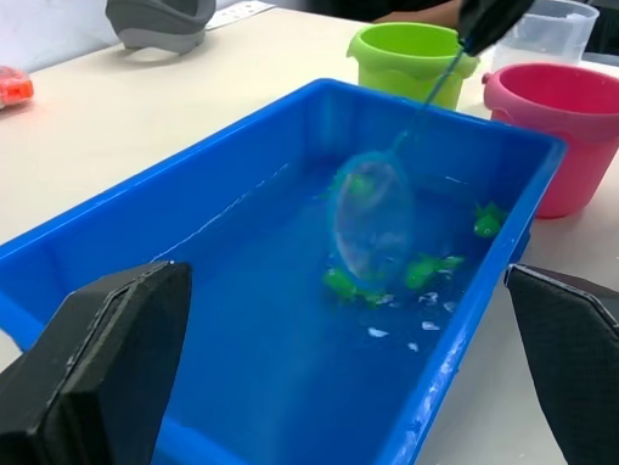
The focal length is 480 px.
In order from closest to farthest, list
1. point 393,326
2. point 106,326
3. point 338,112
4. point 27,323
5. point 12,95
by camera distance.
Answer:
point 106,326 → point 27,323 → point 393,326 → point 338,112 → point 12,95

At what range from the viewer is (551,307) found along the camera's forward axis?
7.8 cm

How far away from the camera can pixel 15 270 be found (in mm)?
208

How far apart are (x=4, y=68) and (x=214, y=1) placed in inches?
11.09

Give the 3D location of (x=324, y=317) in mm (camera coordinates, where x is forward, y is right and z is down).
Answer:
(241, 7, 43)

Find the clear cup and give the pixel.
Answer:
[542,28]

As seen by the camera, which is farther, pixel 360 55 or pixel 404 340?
pixel 360 55

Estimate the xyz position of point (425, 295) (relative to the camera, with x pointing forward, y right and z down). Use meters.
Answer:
(0.251, 0.061, 0.033)

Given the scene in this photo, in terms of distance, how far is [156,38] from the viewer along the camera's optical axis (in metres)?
0.621

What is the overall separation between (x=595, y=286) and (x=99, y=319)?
0.246 feet

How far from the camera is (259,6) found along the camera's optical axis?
2.797 ft

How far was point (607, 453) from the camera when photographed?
0.207ft

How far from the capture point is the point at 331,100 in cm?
35.7

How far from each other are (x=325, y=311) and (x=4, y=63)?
1.876 ft

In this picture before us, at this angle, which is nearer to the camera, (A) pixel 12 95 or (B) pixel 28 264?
(B) pixel 28 264

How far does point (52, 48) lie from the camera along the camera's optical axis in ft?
2.102

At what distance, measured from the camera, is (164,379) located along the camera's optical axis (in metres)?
0.082

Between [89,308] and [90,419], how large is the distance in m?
0.016
